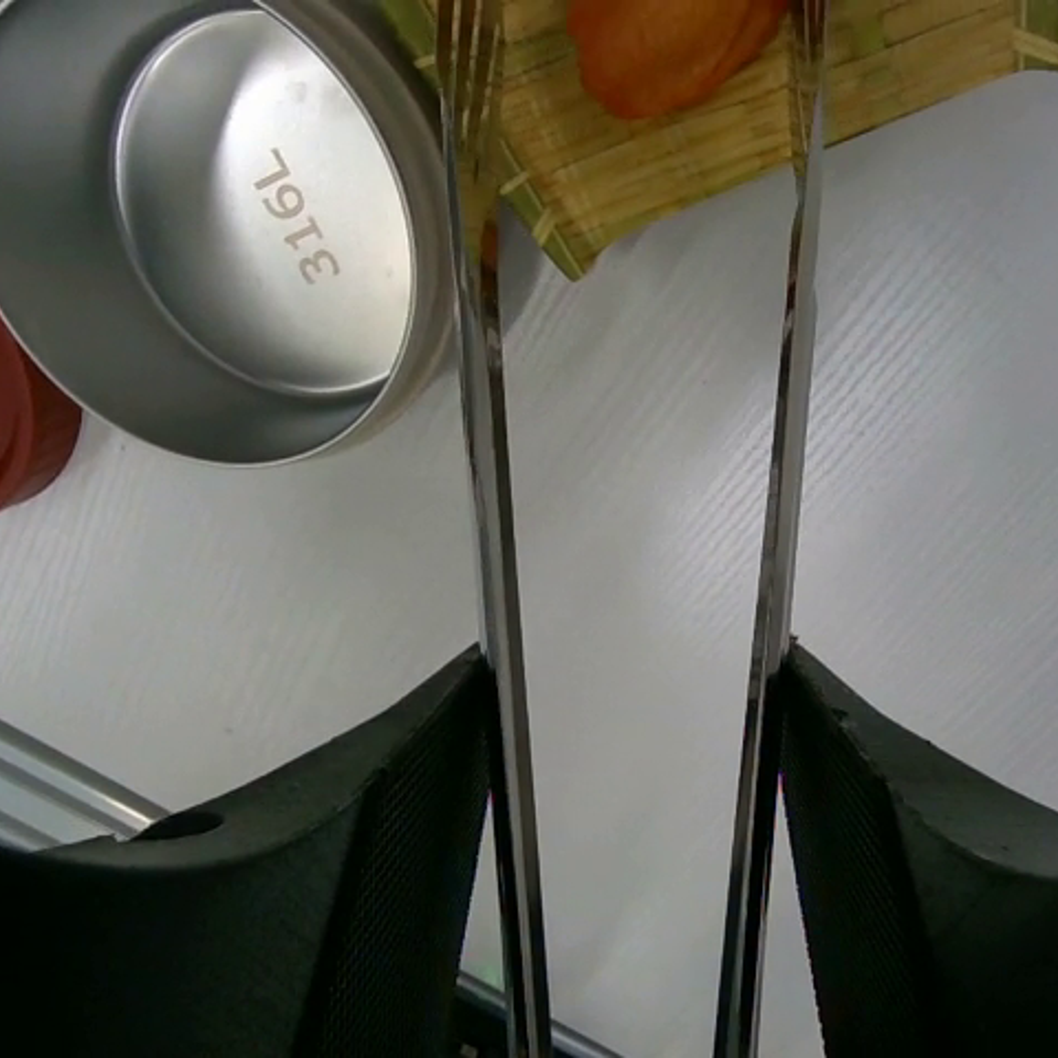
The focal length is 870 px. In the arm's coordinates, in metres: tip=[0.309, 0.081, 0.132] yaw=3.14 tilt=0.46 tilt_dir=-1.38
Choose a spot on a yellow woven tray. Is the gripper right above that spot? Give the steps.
Yellow woven tray: pixel (589, 177)
Going straight down, the gripper lands at: (675, 439)
Offset right in the image ≈ -0.021 m
Offset up in the image ≈ 0.073 m
Image right, in the arm's axes = (cos(yaw), sin(yaw)) = (cos(3.14), sin(3.14)) = (-1.000, 0.002)
Image up, in the arm's axes = (-sin(yaw), cos(yaw)) = (-0.002, -1.000)
Move = offset right × image right + offset up × image up = -0.021 × (-1.000, 0.002) + 0.073 × (-0.002, -1.000) = (0.021, -0.073) m
Target = tip + move = (0.309, 0.081) + (0.021, -0.073) = (0.330, 0.008) m
Length of the move = √(0.021² + (-0.073)²) = 0.076 m
Lined up (within 0.02 m)? 0.076 ≥ 0.02, so no
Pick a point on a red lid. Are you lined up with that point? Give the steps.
Red lid: pixel (16, 424)
Going straight down, the gripper lands at: (675, 439)
Offset right in the image ≈ -0.205 m
Offset up in the image ≈ 0.000 m
Image right, in the arm's axes = (cos(yaw), sin(yaw)) = (cos(3.14), sin(3.14)) = (-1.000, 0.002)
Image up, in the arm's axes = (-sin(yaw), cos(yaw)) = (-0.002, -1.000)
Move = offset right × image right + offset up × image up = -0.205 × (-1.000, 0.002) + 0.000 × (-0.002, -1.000) = (0.205, 0.000) m
Target = tip + move = (0.309, 0.081) + (0.205, 0.000) = (0.514, 0.081) m
Length of the move = √(0.205² + 0.000²) = 0.205 m
Lined up (within 0.02 m)? 0.205 ≥ 0.02, so no
